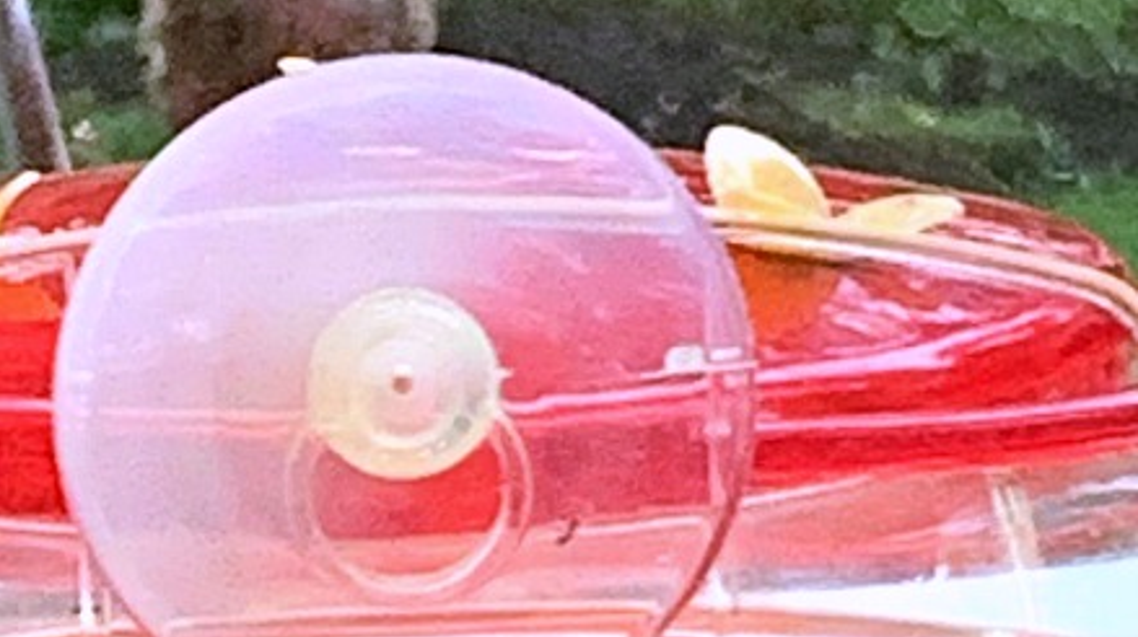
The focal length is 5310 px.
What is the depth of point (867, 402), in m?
0.42
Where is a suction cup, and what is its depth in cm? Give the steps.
Location: (403, 402)
Endpoints: (97, 552), (719, 247)
Span in the image = √((719 - 97)² + (552 - 247)²) = 693 px
Actual span ≈ 5.2 cm
Depth = focal length · actual span / span in the image = 5310 · 5.2 / 693 = 39.8 cm
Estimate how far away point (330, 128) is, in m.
0.40
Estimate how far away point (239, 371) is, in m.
0.40
